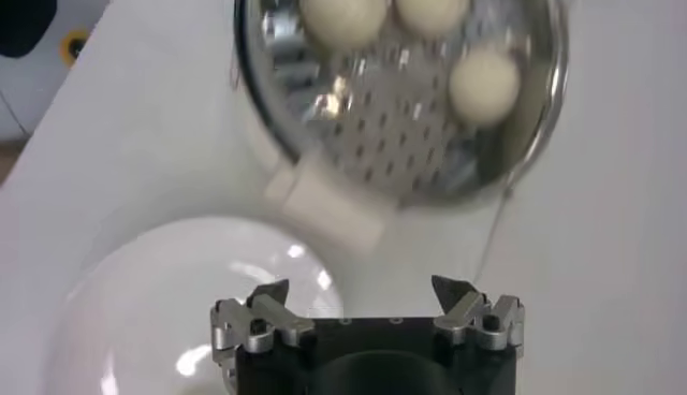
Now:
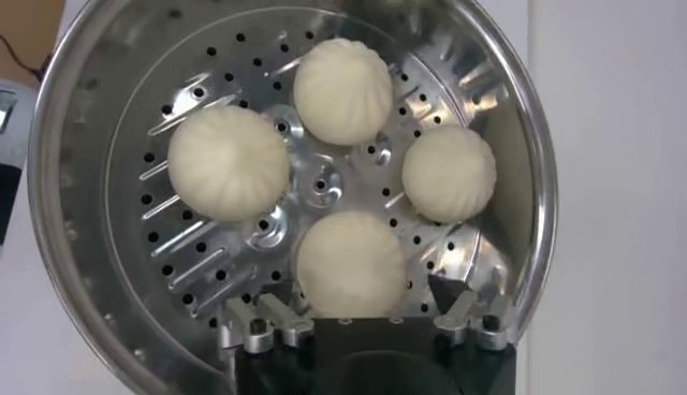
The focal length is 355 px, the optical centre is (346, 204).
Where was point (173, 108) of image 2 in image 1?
out of view
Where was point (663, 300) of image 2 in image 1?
[581, 281]
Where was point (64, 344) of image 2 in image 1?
[125, 123]
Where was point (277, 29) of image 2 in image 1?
out of view
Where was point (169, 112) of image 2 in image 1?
out of view
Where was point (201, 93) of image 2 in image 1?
out of view
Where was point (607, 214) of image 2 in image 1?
[565, 201]
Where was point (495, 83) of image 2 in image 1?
[541, 28]
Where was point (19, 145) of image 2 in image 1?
out of view
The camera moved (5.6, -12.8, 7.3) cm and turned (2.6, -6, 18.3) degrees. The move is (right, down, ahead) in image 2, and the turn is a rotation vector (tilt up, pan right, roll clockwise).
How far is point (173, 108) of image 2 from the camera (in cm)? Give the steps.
Match in image 1: out of view, so can't triangulate
Depth: about 24.5 cm
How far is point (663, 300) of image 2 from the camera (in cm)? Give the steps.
Match in image 1: (581, 281)
Lens distortion: small
With the camera's turn undone = (581, 281) rotated by (-2.6, 6, -18.3) degrees = (657, 214)
Shift in y = 214 - 300 = -86 px
Pixels from centre = 214 - 204 = 10 px
Depth = (focal length * move down - pixels from centre * move ahead) / shift = (355 * (-12.8) - 10 * 7.3) / (-86) = (-4544 - 73) / (-86) = -4617 / (-86) = 53.7 cm
